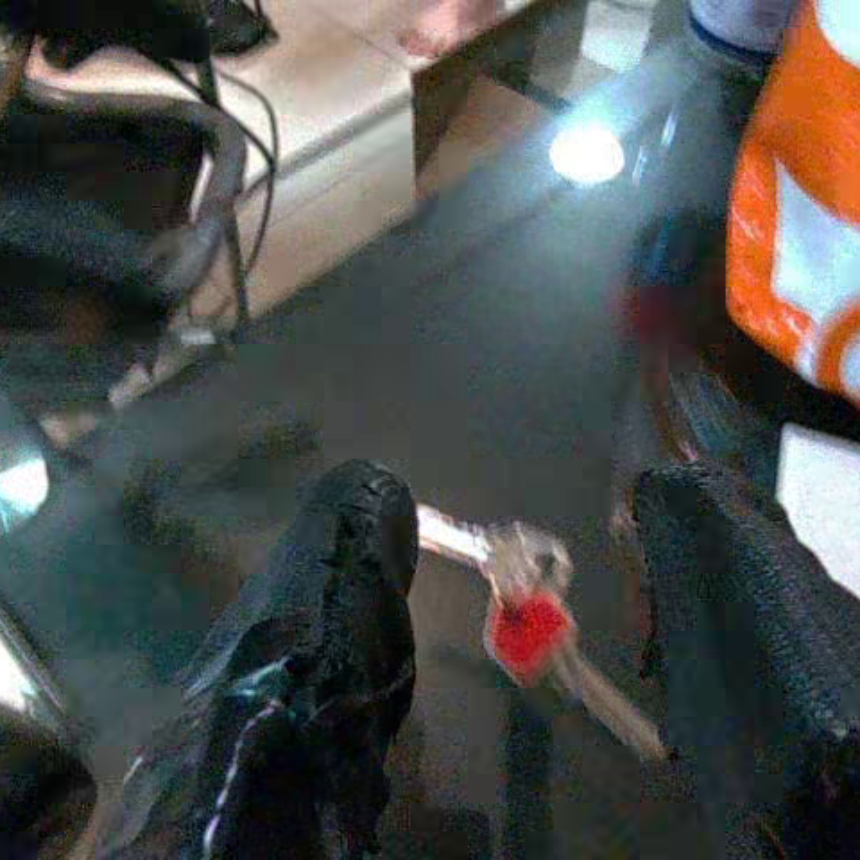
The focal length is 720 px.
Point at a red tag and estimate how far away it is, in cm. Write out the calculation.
Position in the image: (525, 635)
Opposite edges: (497, 659), (557, 598)
Size in pixels = sqrt((557 - 497)^2 + (659 - 598)^2) = 86 px
Actual size ≈ 2.1 cm
Depth = focal length * actual size / size in pixels = 720 * 2.1 / 86 = 17.6 cm
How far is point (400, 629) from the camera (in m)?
0.078
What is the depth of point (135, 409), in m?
0.221
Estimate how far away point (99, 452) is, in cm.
21.3
